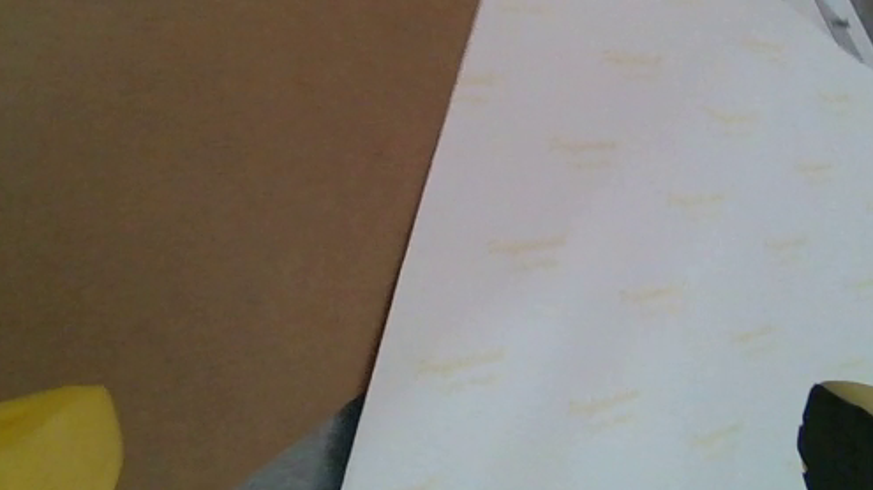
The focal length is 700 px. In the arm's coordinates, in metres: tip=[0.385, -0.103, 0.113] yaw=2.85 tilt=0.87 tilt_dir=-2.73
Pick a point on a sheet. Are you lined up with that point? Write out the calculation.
Sheet: at (669, 268)
Where the gripper would land if lowered vertically: (185, 329)
Error right in the image ~ 0.177 m
Error up in the image ~ 0.004 m
Image right, in the arm's axes = (cos(yaw), sin(yaw)) = (cos(2.85), sin(2.85)) = (-0.958, 0.287)
Image up, in the arm's axes = (-sin(yaw), cos(yaw)) = (-0.287, -0.958)
Move = error right * image right + error up * image up = 0.177 * (-0.958, 0.287) + 0.004 * (-0.287, -0.958) = (-0.171, 0.047) m
Goal = tip + move = (0.385, -0.103) + (-0.171, 0.047) = (0.214, -0.056) m
Distance to move = sqrt((-0.171)**2 + 0.047**2) = 0.177 m
Lined up (within 0.02 m)? 0.177 >= 0.02, so no
